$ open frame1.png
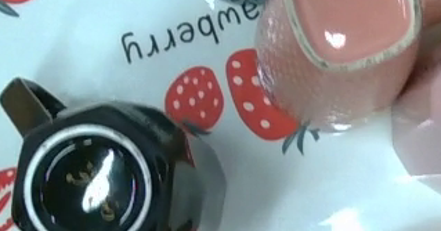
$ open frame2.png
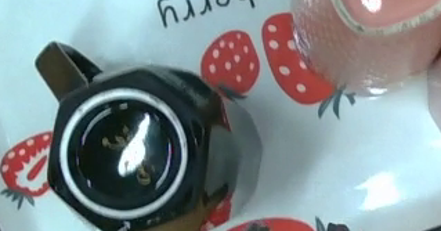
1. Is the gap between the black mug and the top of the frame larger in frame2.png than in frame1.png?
no
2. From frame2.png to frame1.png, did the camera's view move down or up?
up
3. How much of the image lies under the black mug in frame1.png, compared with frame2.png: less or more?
less
